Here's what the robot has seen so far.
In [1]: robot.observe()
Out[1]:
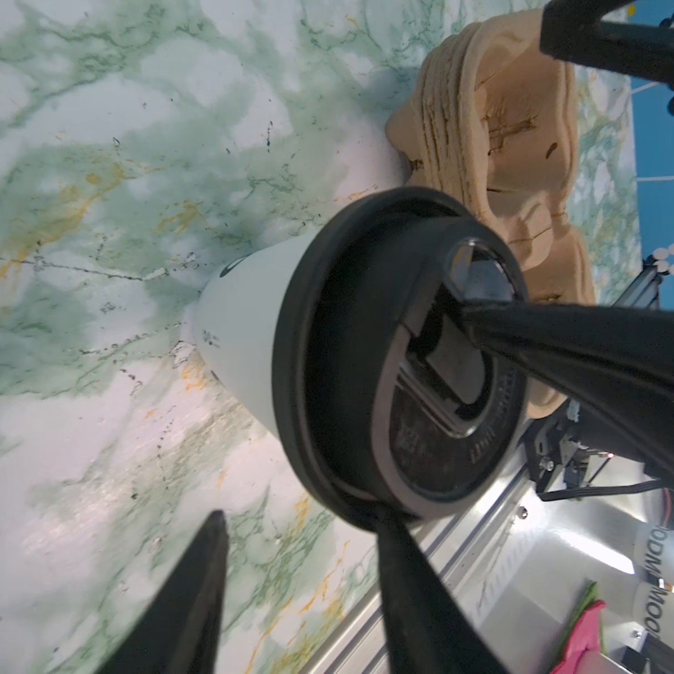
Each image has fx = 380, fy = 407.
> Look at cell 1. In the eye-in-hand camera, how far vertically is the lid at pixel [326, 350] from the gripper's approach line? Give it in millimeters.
up by 40
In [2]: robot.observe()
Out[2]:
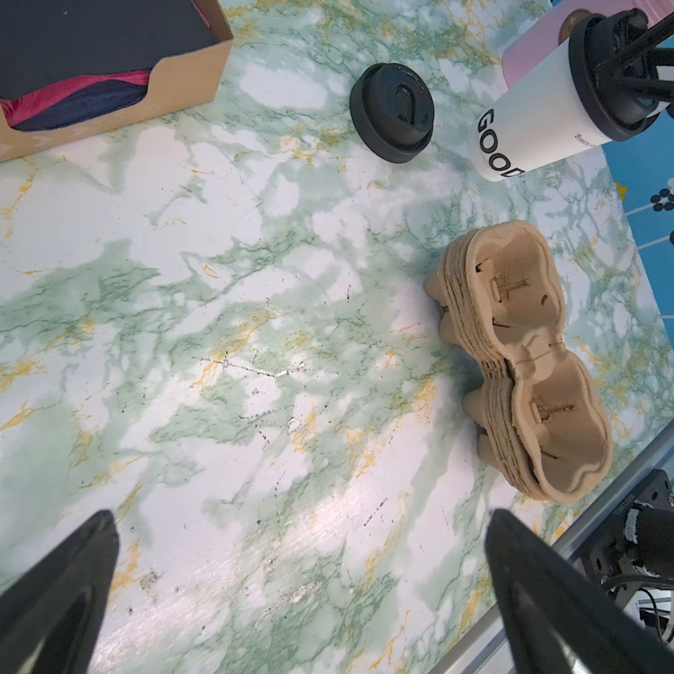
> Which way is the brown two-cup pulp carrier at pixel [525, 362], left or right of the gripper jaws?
right
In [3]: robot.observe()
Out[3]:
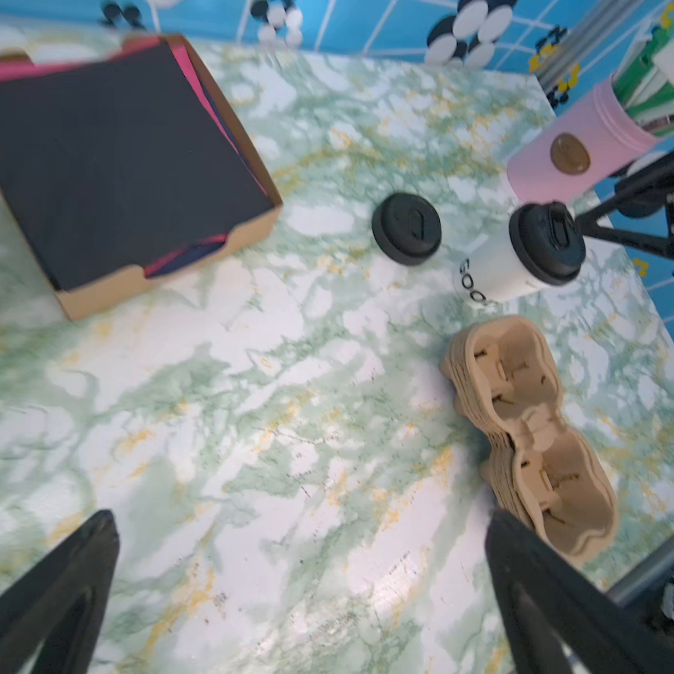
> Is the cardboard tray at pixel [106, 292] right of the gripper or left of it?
left
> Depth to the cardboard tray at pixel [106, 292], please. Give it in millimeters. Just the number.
311
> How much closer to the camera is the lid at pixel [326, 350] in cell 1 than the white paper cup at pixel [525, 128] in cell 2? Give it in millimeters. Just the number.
224
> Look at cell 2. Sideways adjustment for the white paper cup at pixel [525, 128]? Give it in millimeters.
right by 192
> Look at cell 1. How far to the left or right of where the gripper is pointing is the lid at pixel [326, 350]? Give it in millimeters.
right by 8
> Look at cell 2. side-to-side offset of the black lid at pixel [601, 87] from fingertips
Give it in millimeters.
right by 213
